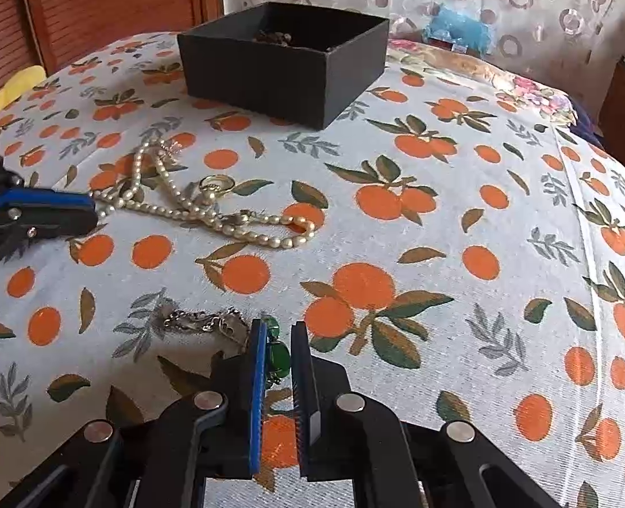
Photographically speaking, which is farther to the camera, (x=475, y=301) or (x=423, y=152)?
(x=423, y=152)

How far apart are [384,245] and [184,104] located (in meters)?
0.197

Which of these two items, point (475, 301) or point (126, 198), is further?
point (126, 198)

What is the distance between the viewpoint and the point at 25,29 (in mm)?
544

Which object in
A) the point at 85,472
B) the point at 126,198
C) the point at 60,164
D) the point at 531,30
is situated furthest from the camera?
the point at 531,30

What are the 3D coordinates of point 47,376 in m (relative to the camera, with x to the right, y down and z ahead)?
(-0.113, 0.055, 0.115)

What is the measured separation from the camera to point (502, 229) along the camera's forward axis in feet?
0.590

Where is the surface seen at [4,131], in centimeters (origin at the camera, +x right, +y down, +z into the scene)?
(-31.4, -12.6, 24.5)

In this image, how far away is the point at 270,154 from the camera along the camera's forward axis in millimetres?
210

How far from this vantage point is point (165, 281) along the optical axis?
151 millimetres

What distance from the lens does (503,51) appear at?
5.026 feet

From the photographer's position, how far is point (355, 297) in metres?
0.150

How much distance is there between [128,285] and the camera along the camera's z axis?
0.484 feet

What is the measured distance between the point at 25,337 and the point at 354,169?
7.88 inches

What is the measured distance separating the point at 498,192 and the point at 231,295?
171 mm

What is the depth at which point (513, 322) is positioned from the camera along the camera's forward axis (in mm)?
144

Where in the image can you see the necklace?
[188, 202]

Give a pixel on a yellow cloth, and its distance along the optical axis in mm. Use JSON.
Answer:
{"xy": [4, 96], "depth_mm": 437}

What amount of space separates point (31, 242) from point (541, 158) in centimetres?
36.1
